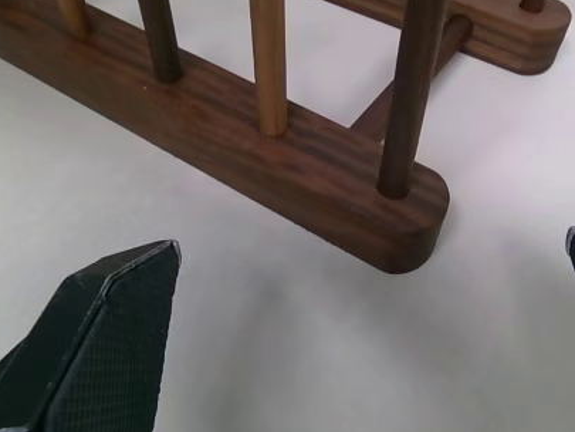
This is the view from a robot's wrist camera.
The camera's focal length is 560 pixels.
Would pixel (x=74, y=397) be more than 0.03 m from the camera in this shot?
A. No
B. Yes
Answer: B.
